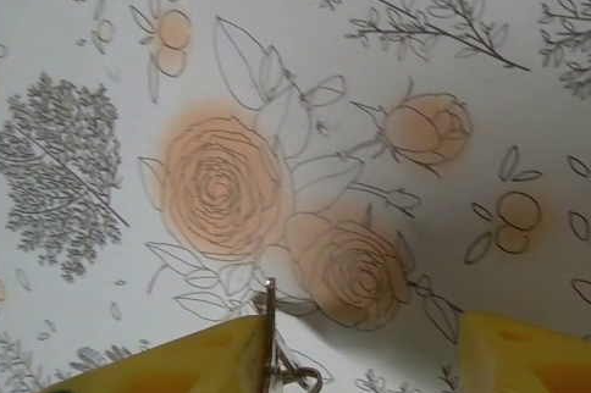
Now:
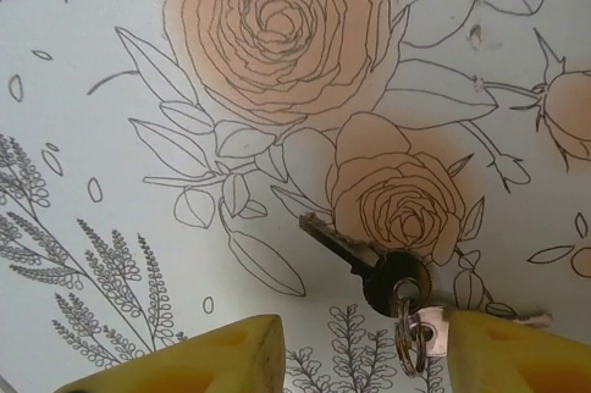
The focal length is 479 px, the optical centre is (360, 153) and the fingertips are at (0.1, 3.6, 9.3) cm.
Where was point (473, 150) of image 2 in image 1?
[369, 201]
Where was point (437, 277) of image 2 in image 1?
[411, 313]
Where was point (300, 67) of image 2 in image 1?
[242, 209]
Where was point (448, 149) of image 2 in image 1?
[354, 209]
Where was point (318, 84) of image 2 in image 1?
[257, 214]
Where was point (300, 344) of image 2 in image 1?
out of view
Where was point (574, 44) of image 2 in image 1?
[380, 94]
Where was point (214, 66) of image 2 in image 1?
[200, 236]
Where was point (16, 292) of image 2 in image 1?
out of view
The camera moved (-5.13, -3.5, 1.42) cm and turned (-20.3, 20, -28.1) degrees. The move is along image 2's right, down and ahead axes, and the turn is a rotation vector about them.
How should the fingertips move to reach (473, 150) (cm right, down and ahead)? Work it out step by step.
In image 1: (369, 201)
Lens distortion: small
Without the rotation = (369, 201) rotated by (20.3, -20, 28.1) degrees = (216, -14)
Disparity in x = 216 - 473 = -257 px
Pixels from centre = 216 - 360 = -144 px
Depth = (focal length · move right - pixels from centre · move ahead) / disparity = (479 · (-5.13) - (-144) · 1.42) / (-257) = (-2457.27 - (-204.48)) / (-257) = -2252.79 / (-257) = 8.8 cm
Right of the camera = (x - centre x) · depth / focal length = (473 - 360) · 8.8 / 479 = 2.1 cm
Down from the camera = (y - centre y) · depth / focal length = (150 - 153) · 8.8 / 479 = -0.1 cm
From the fingertips = (right, down, depth) - fingertips = (2.1, -0.1, 8.8) - (0.1, 3.6, 9.3) = (2.0, -3.7, -0.5) cm
Between the fingers? no
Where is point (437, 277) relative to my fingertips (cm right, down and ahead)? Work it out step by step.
In image 1: (411, 313)
Lens distortion: small
Without the rotation = (411, 313) rotated by (20.3, -20, 28.1) degrees = (207, 110)
Disparity in x = 207 - 437 = -230 px
Pixels from centre = 207 - 360 = -153 px
Depth = (focal length · move right - pixels from centre · move ahead) / disparity = (479 · (-5.13) - (-153) · 1.42) / (-230) = (-2457.27 - (-217.26)) / (-230) = -2240.01 / (-230) = 9.7 cm
Right of the camera = (x - centre x) · depth / focal length = (437 - 360) · 9.7 / 479 = 1.6 cm
Down from the camera = (y - centre y) · depth / focal length = (277 - 153) · 9.7 / 479 = 2.5 cm
From the fingertips = (right, down, depth) - fingertips = (1.6, 2.5, 9.7) - (0.1, 3.6, 9.3) = (1.5, -1.1, 0.4) cm
Between the fingers? maybe
